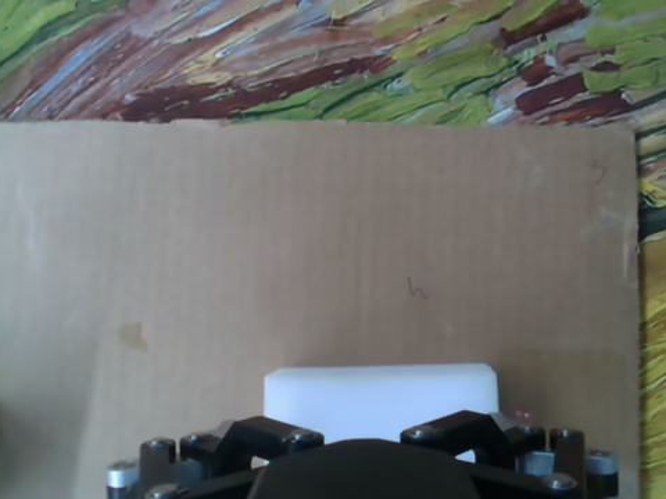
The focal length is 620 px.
Q: From the camera's viewpoint, is the sponge located at (x=380, y=392) closer in than the tabletop located at (x=203, y=250)? Write 1 for yes and 0 for no.
A: 1
Q: From the camera's point of view, which is nearer: the spot at (x=135, y=233) or the spot at (x=383, y=404)?
A: The spot at (x=383, y=404)
Q: Compute the depth of the spot at (x=60, y=329) in camera coordinates. Use mm. Roughly is fine. Don't use digits.
A: Three hundred twelve millimetres
